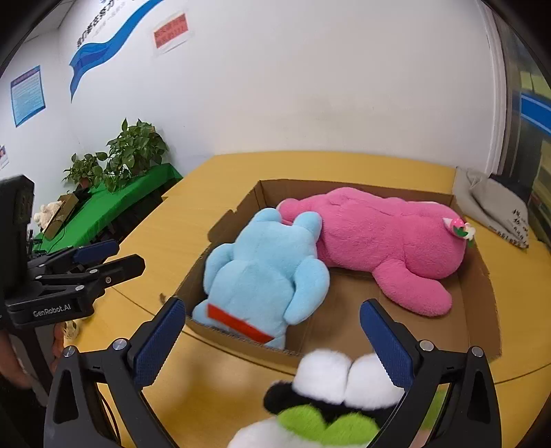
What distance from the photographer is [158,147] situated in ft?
3.165

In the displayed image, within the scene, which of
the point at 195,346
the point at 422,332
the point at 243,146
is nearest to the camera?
the point at 422,332

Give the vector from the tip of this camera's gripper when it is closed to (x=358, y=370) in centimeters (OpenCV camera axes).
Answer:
(6.9, 7.2, 0.9)

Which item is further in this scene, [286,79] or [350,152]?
[350,152]

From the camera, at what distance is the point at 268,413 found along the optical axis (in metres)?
0.199

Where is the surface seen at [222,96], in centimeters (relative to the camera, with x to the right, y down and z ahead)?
(-21.8, -61.5, 75.6)

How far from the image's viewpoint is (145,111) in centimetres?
90.4

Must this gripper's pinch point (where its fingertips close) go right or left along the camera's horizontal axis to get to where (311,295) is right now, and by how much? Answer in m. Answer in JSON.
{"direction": "right", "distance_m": 0.042}

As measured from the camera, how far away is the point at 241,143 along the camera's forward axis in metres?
0.898

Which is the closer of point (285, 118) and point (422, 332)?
point (422, 332)

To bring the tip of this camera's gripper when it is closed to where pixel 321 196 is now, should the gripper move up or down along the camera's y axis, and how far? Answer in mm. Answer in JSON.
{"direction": "up", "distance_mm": 110}

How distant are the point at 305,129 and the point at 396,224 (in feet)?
2.088

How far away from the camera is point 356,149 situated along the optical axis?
0.738m

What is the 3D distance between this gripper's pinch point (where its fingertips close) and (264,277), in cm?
11.7

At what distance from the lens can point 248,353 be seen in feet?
0.826

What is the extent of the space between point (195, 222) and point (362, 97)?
0.707 m

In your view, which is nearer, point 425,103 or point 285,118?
point 425,103

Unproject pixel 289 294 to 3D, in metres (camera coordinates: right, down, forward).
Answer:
(0.019, 0.065, 0.238)

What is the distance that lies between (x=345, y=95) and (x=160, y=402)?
960 millimetres

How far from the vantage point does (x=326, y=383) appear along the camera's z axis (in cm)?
13.8

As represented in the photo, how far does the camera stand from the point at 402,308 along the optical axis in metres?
0.264

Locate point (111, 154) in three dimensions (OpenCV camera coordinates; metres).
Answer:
(-0.930, -0.481, 0.884)

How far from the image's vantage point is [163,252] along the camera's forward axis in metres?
0.472

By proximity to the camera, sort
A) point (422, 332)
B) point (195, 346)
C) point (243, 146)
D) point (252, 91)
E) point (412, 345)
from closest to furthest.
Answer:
1. point (412, 345)
2. point (422, 332)
3. point (195, 346)
4. point (252, 91)
5. point (243, 146)

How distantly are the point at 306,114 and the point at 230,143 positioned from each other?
39.0 centimetres

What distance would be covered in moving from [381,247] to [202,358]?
311mm

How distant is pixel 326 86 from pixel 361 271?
669 millimetres
